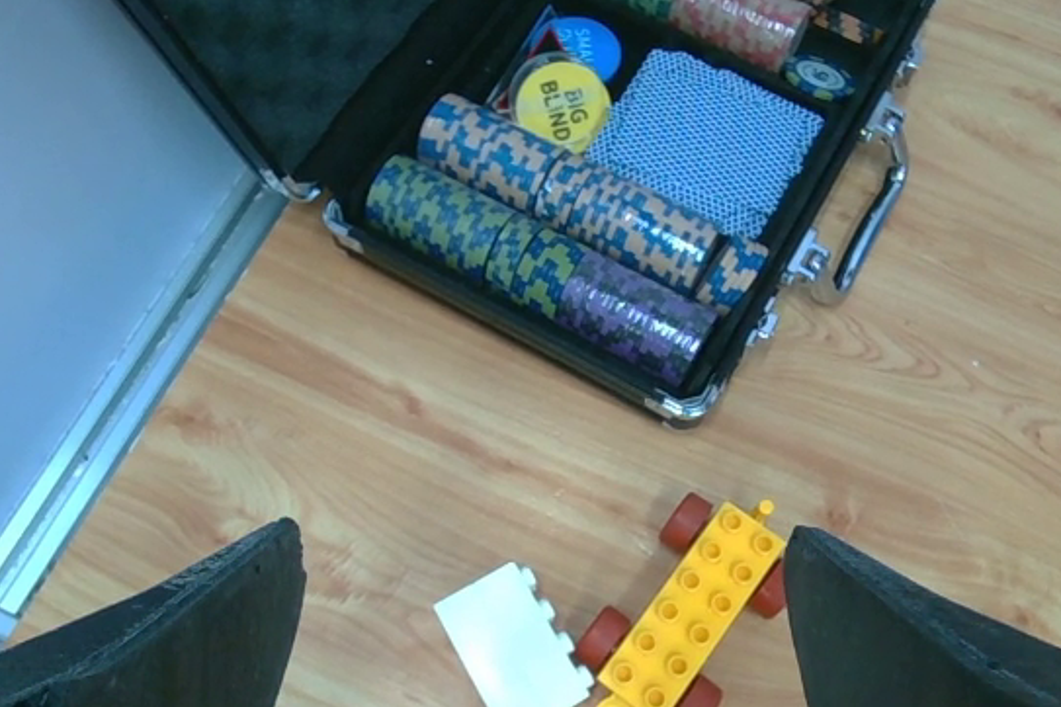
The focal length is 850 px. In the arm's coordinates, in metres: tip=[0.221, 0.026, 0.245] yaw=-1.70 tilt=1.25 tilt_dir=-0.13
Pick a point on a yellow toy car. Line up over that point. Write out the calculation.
Yellow toy car: at (684, 620)
Where the gripper would land: (545, 668)
Gap right in the image: about 0.058 m
Gap up in the image: about 0.021 m
Image right, in the arm's axes = (cos(yaw), sin(yaw)) = (cos(-1.70), sin(-1.70)) = (-0.129, -0.992)
Image up, in the arm's axes = (-sin(yaw), cos(yaw)) = (0.992, -0.129)
Move = gap right * image right + gap up * image up = 0.058 * (-0.129, -0.992) + 0.021 * (0.992, -0.129) = (0.013, -0.060) m
New position = tip + move = (0.221, 0.026) + (0.013, -0.060) = (0.234, -0.034) m
Length of the move = sqrt(0.013^2 + (-0.060)^2) = 0.061 m
Already lined up (within 0.02 m)? 0.061 >= 0.02, so no
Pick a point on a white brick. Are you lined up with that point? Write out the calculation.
White brick: at (512, 653)
Where the gripper would land: (545, 668)
Gap right in the image: about -0.013 m
Gap up in the image: about 0.006 m
Image right, in the arm's axes = (cos(yaw), sin(yaw)) = (cos(-1.70), sin(-1.70)) = (-0.129, -0.992)
Image up, in the arm's axes = (-sin(yaw), cos(yaw)) = (0.992, -0.129)
Move = gap right * image right + gap up * image up = -0.013 * (-0.129, -0.992) + 0.006 * (0.992, -0.129) = (0.008, 0.012) m
New position = tip + move = (0.221, 0.026) + (0.008, 0.012) = (0.229, 0.038) m
Length of the move = sqrt(0.008^2 + 0.012^2) = 0.014 m
Lined up (within 0.02 m)? 0.014 < 0.02, so yes
